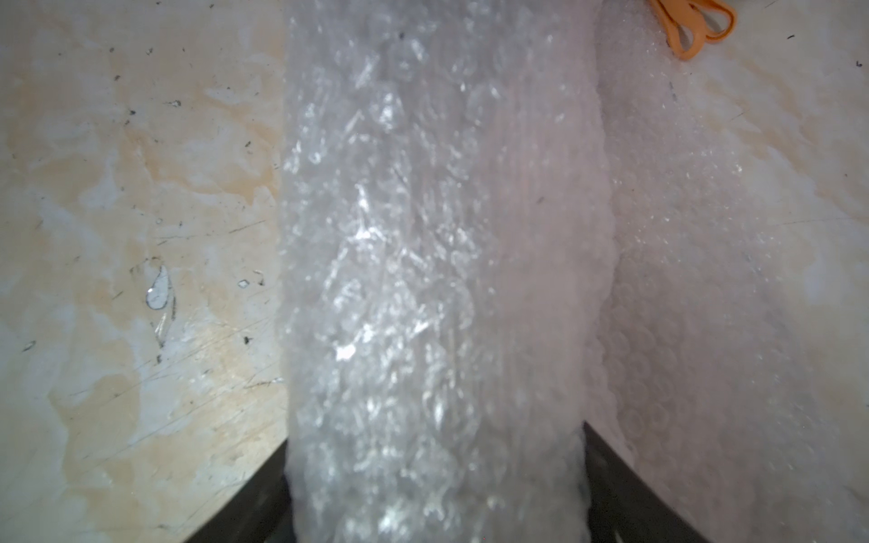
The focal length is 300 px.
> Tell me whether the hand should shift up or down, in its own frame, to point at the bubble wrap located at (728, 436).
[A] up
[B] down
B
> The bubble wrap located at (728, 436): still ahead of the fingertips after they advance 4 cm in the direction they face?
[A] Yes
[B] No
B
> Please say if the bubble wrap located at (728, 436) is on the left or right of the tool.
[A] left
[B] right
B
